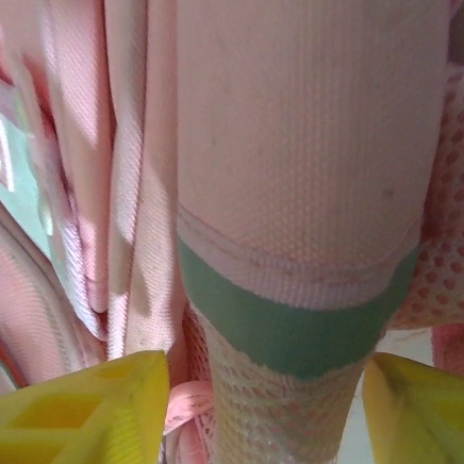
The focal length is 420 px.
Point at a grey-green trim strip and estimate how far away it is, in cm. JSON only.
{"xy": [301, 343], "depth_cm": 7.0}
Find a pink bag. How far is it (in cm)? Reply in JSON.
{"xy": [204, 165], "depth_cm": 7.0}
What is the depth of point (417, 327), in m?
0.091
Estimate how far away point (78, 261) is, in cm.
13.4
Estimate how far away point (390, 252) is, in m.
0.067
